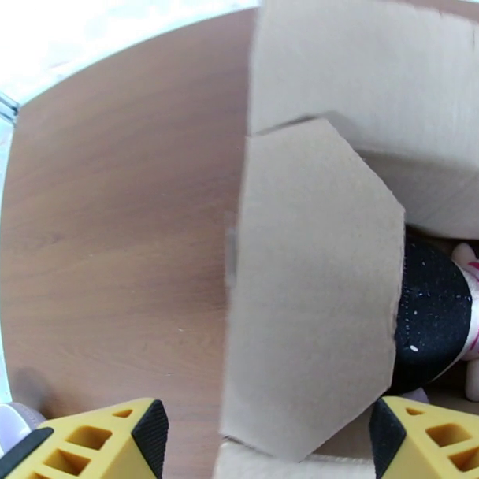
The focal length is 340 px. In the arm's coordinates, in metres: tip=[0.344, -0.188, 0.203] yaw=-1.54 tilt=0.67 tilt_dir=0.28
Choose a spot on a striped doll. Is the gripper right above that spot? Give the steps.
Striped doll: pixel (476, 316)
Going straight down, the gripper lands at: (291, 386)
Gap right in the picture ~ 0.113 m
Gap up in the picture ~ 0.018 m
Picture right, in the arm's axes = (cos(yaw), sin(yaw)) = (cos(-1.54), sin(-1.54)) = (0.031, -1.000)
Picture up, in the arm's axes = (-sin(yaw), cos(yaw)) = (1.000, 0.031)
Move = gap right * picture right + gap up * picture up = 0.113 * (0.031, -1.000) + 0.018 * (1.000, 0.031) = (0.022, -0.112) m
Target = tip + move = (0.344, -0.188) + (0.022, -0.112) = (0.366, -0.300) m
Length of the move = sqrt(0.022**2 + (-0.112)**2) = 0.114 m
Lined up (within 0.02 m)? 0.114 >= 0.02, so no
